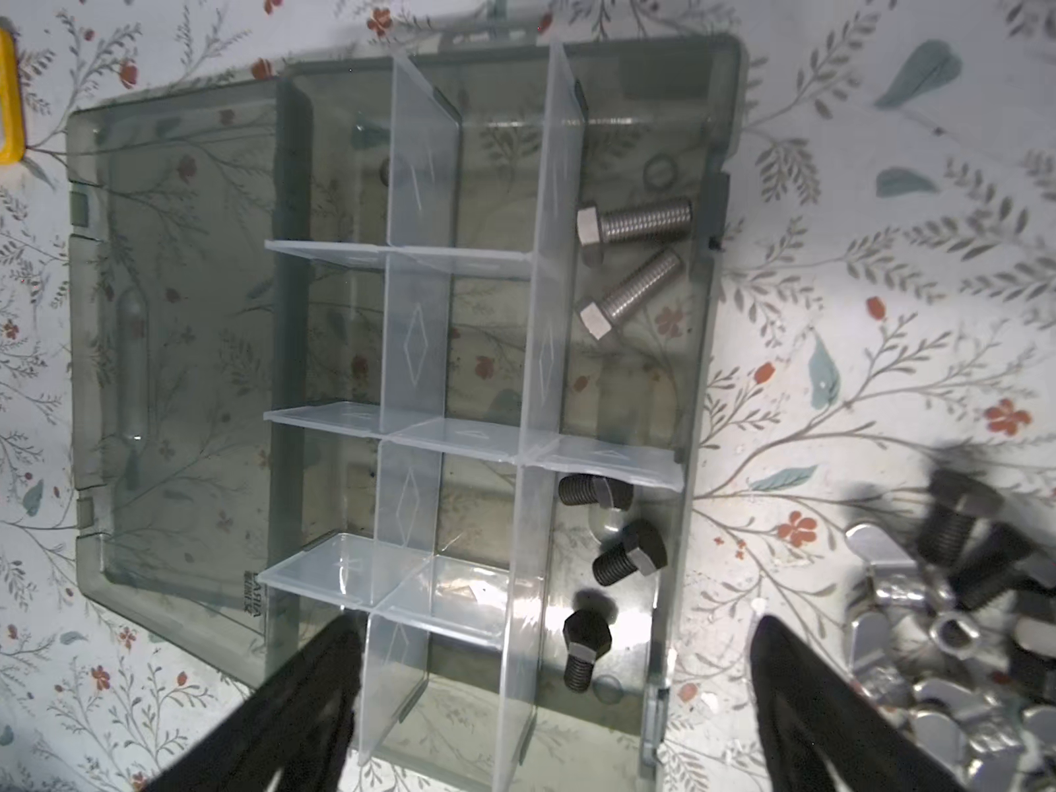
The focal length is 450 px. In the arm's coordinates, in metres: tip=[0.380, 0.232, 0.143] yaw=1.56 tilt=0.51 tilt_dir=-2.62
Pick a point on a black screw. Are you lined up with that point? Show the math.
Black screw: at (582, 488)
Going straight down, the gripper lands at: (618, 500)
Error right in the image ≈ -0.019 m
Error up in the image ≈ 0.002 m
Image right, in the arm's axes = (cos(yaw), sin(yaw)) = (cos(1.56), sin(1.56)) = (0.011, 1.000)
Image up, in the arm's axes = (-sin(yaw), cos(yaw)) = (-1.000, 0.011)
Move = error right * image right + error up * image up = -0.019 * (0.011, 1.000) + 0.002 * (-1.000, 0.011) = (-0.002, -0.019) m
New position = tip + move = (0.380, 0.232) + (-0.002, -0.019) = (0.378, 0.213) m
Distance to move = sqrt((-0.002)^2 + (-0.019)^2) = 0.019 m
Lined up (within 0.02 m)? 0.019 < 0.02, so yes
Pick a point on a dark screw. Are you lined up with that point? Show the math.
Dark screw: at (639, 554)
Going straight down, the gripper lands at: (618, 500)
Error right in the image ≈ 0.009 m
Error up in the image ≈ -0.022 m
Image right, in the arm's axes = (cos(yaw), sin(yaw)) = (cos(1.56), sin(1.56)) = (0.011, 1.000)
Image up, in the arm's axes = (-sin(yaw), cos(yaw)) = (-1.000, 0.011)
Move = error right * image right + error up * image up = 0.009 * (0.011, 1.000) + (-0.022) * (-1.000, 0.011) = (0.022, 0.009) m
New position = tip + move = (0.380, 0.232) + (0.022, 0.009) = (0.402, 0.241) m
Distance to move = sqrt(0.022^2 + 0.009^2) = 0.024 m
Lined up (within 0.02 m)? 0.024 >= 0.02, so no
